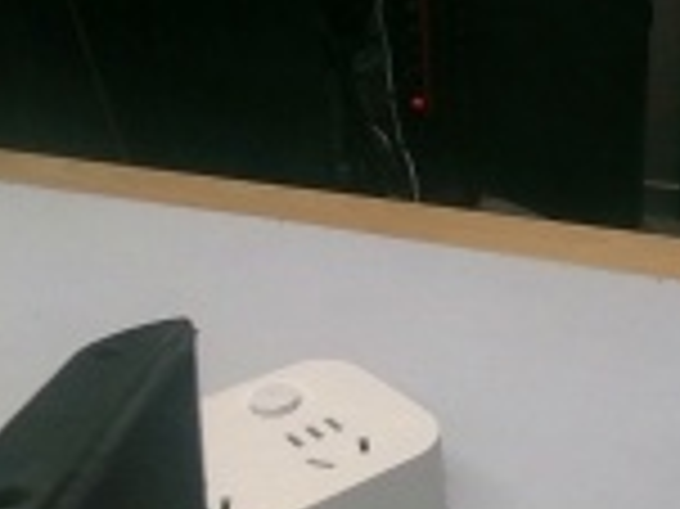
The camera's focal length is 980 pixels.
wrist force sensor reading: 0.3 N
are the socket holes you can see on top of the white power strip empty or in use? they look empty
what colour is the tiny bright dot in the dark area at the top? red
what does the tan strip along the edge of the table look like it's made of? it looks like it's made of wood.
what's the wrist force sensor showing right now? 0.3 N
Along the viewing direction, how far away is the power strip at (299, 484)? ~0.25 m
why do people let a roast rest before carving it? resting helps the meat hold on to its juices when you cut it.
